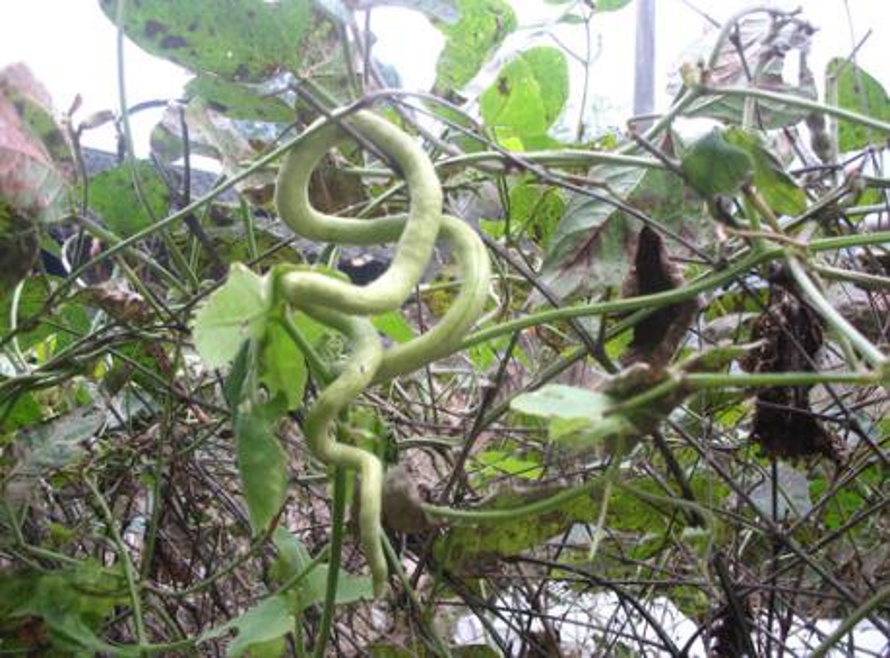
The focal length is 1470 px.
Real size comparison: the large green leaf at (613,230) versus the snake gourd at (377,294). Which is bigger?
the snake gourd

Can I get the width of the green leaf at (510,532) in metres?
0.06 meters

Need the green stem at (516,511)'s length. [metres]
0.13 meters

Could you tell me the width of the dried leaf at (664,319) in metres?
0.06 meters

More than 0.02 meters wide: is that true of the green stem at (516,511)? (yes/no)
no

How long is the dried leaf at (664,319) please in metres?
0.11 meters

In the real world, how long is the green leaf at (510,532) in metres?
0.16 meters

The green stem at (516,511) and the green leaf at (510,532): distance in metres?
0.28 meters

